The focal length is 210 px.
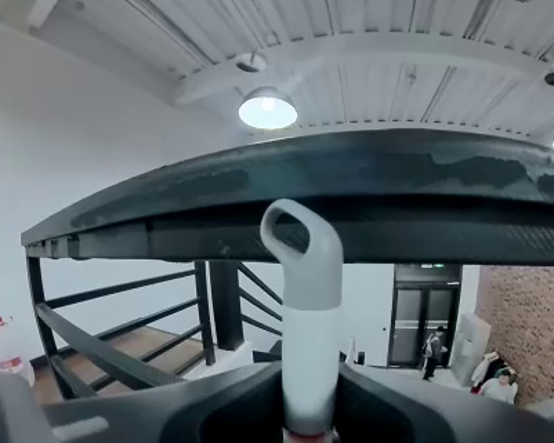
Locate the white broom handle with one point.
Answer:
[306, 326]

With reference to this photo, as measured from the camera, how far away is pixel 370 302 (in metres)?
4.516

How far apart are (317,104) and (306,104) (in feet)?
0.548

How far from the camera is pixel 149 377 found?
0.209 metres

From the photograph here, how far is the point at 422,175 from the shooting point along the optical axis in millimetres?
89

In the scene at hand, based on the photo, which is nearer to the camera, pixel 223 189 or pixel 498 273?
pixel 223 189

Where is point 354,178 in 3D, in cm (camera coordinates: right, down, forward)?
(3.9, -2.3, 10.3)

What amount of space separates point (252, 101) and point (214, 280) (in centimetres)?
139.4

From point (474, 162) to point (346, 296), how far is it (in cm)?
527.6

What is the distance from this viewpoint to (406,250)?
9.6 centimetres

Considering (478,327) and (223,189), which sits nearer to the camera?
(223,189)

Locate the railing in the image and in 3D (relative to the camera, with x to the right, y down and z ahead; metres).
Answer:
[456,211], at (0.092, -0.009, 0.086)

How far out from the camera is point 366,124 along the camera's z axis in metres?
3.381

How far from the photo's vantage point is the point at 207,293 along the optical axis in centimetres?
131.0

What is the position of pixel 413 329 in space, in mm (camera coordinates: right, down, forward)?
(3544, 2744, 4208)

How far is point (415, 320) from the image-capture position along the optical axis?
4.226m

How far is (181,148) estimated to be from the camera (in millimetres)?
2743

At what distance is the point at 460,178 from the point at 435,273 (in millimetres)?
5810

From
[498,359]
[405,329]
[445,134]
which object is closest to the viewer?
[445,134]
